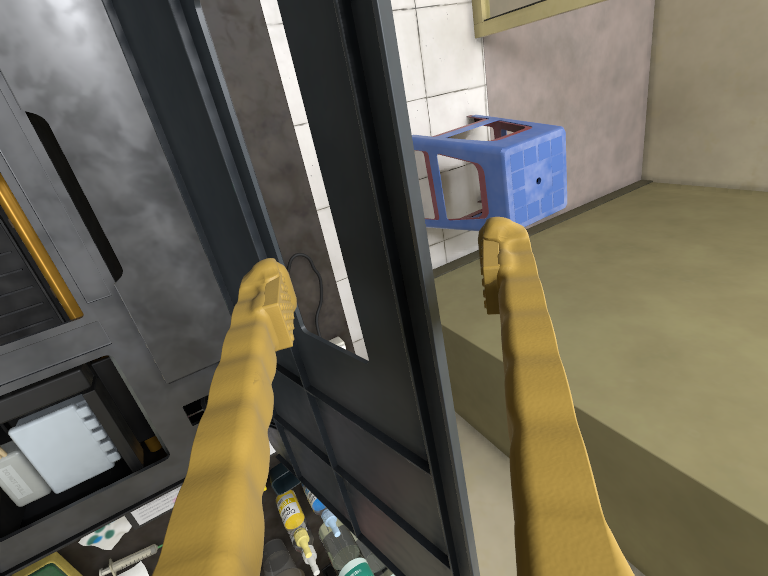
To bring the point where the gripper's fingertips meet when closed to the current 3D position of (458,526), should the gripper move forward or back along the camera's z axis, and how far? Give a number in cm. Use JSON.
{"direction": "forward", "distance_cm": 7.5}

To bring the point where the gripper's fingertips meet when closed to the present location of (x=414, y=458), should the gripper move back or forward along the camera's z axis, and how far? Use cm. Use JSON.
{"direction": "forward", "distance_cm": 7.1}

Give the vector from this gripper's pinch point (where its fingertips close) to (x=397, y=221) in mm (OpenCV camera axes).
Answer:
(6, -18, -5)

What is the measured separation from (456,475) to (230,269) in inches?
9.59

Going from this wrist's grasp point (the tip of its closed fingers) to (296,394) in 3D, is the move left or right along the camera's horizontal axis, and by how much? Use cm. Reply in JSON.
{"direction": "left", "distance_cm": 7.7}

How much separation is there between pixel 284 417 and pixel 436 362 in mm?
302

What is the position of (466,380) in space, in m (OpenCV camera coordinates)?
(0.281, 0.316, 1.414)

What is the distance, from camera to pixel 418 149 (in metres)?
1.49

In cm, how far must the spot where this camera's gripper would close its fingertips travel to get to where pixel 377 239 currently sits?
1.7

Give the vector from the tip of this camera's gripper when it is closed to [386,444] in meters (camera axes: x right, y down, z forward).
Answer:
(0.002, 0.106, 0.085)

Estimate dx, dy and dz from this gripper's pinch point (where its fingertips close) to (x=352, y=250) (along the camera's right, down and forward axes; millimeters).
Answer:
(-15, -9, 29)

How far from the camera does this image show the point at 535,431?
7.3 cm

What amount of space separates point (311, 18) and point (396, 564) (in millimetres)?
411

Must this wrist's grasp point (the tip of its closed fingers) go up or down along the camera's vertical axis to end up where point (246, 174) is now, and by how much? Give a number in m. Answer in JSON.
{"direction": "up", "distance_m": 0.059}

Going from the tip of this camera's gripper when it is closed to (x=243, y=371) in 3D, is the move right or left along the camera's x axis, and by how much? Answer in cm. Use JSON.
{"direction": "left", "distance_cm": 3.6}

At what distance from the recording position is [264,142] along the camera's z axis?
0.65 metres

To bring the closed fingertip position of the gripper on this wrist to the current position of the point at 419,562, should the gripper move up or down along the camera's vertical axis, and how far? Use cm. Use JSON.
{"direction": "down", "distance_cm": 22.4}

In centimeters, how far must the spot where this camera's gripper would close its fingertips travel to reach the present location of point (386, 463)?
17.3

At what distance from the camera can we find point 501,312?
4.57 inches

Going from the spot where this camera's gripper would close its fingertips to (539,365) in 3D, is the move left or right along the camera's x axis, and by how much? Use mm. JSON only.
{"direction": "right", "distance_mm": 33}
